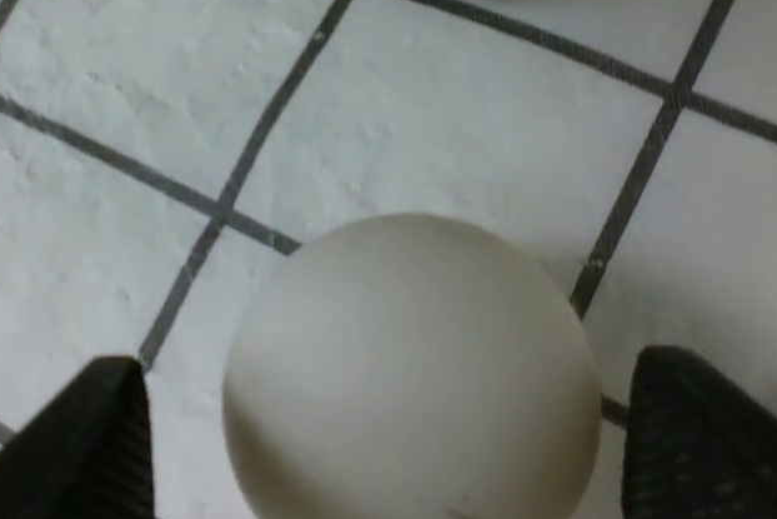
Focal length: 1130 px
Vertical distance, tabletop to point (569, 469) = 2.4 cm
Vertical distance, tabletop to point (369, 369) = 3.5 cm
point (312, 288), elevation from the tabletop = 3.1 cm
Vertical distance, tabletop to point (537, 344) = 2.8 cm
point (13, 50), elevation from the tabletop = 0.0 cm
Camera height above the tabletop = 14.1 cm
